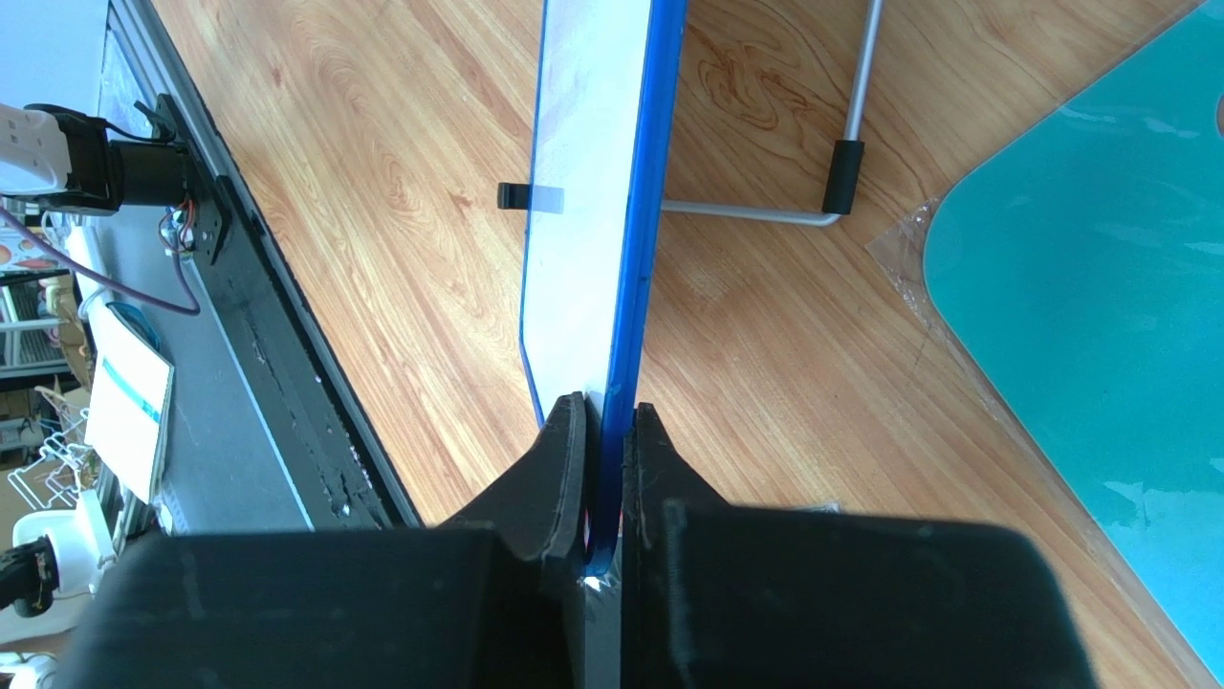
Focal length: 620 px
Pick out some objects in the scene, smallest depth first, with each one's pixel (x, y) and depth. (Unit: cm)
- teal plastic mat: [1080, 267]; 19.1 cm
- grey metal wire stand: [841, 182]; 22.9 cm
- white notebook: [130, 393]; 83.0 cm

